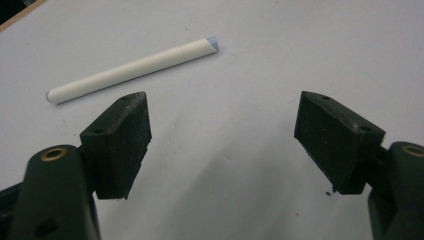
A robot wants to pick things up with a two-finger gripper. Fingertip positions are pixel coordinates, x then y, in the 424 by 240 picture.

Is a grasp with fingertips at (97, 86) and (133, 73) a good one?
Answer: No

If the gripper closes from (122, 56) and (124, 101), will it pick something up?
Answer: Yes

